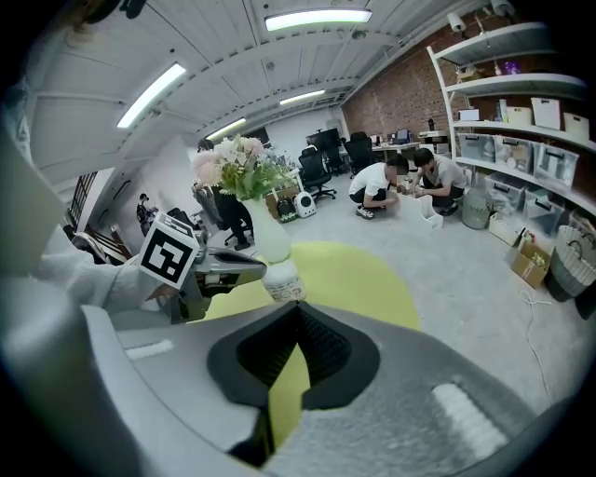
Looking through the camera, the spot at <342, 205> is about 2.3 meters away.
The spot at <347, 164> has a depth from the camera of 4.7 meters.
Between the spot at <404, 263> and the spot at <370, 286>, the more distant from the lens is the spot at <404, 263>.
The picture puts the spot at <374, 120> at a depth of 2.8 meters.
